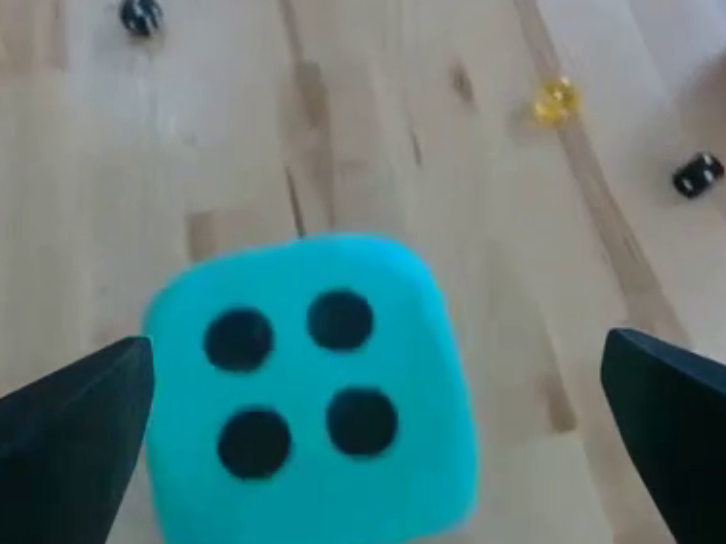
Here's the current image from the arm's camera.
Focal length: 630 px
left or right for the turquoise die left
